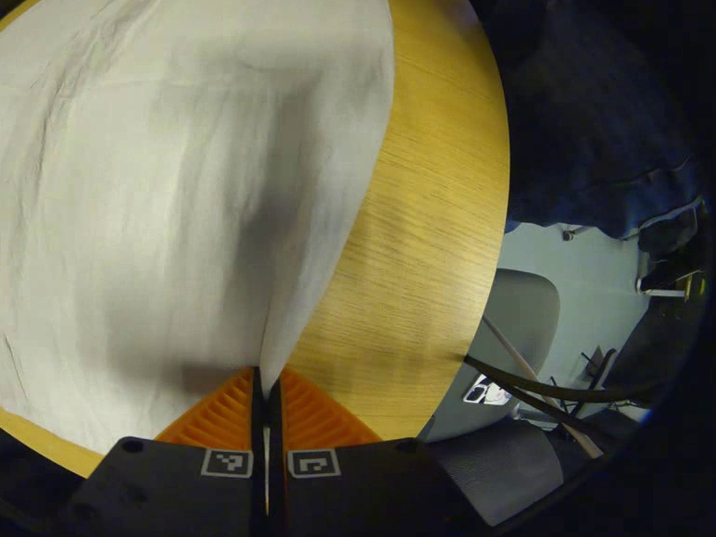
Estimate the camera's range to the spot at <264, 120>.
Approximately 123 millimetres
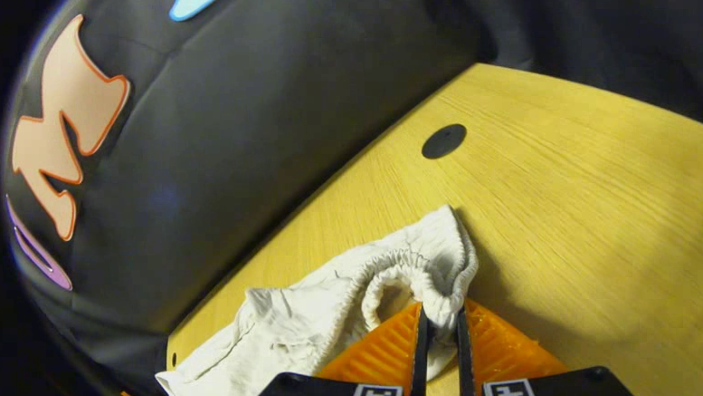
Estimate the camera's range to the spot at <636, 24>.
Approximately 203 millimetres
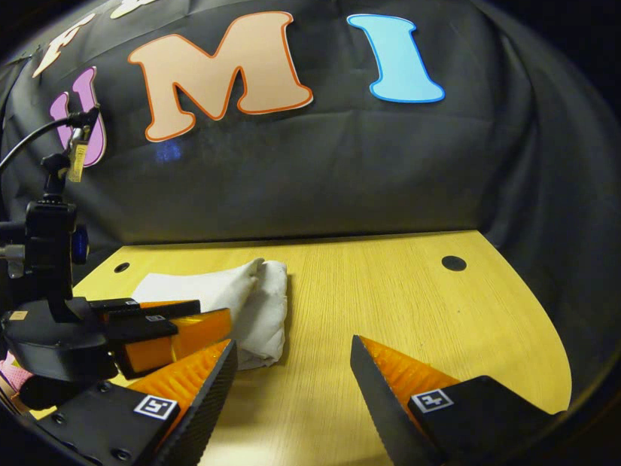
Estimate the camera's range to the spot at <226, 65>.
Approximately 343 millimetres
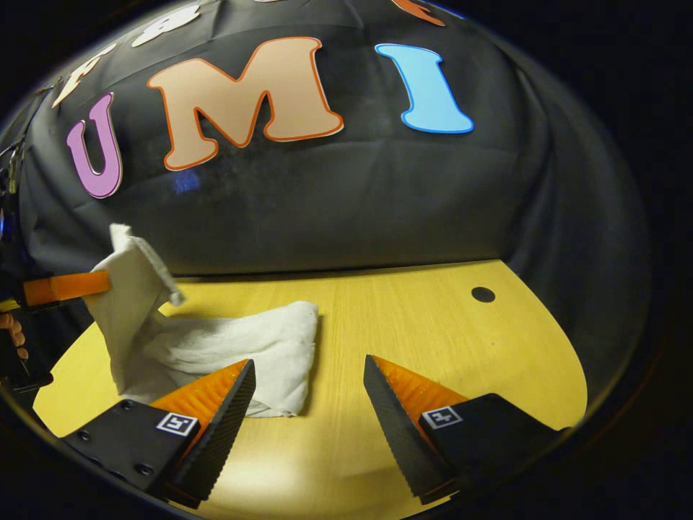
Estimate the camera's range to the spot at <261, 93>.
Approximately 295 millimetres
